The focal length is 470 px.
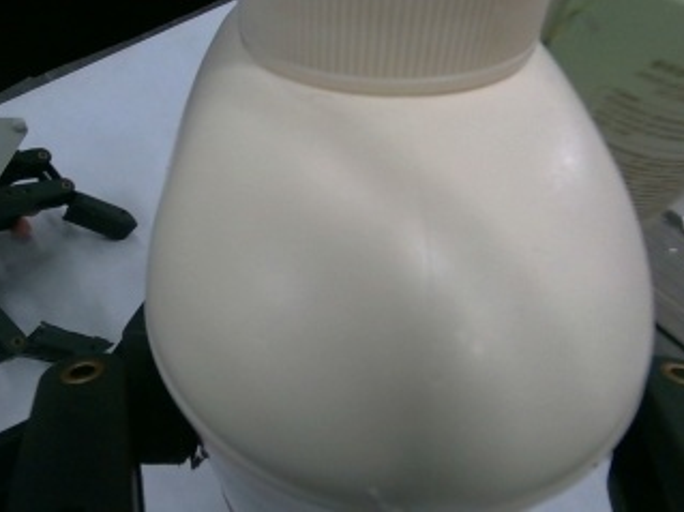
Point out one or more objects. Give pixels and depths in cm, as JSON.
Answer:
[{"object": "green bottle", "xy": [680, 93], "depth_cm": 15.2}]

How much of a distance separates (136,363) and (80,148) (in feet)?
1.086

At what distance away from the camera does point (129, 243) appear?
30.3 centimetres

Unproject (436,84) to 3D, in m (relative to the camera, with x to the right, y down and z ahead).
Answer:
(0.013, -0.023, 0.063)

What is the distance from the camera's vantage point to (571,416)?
2.42 inches

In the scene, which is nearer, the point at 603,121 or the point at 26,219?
the point at 603,121

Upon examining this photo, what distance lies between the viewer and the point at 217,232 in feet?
0.204

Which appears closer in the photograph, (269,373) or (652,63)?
(269,373)

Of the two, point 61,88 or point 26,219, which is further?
point 61,88

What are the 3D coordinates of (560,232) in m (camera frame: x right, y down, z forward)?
(0.029, -0.003, 0.064)

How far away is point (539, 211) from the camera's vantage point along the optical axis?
6.3cm

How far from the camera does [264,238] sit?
0.196 feet

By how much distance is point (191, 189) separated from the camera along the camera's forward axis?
0.066m

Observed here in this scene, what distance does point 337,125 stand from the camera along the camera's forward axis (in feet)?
0.204

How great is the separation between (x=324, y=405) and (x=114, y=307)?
262 mm

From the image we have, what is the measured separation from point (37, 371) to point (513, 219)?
28.6cm

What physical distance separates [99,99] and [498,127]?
0.395 metres

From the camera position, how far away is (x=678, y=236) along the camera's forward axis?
1.049 ft
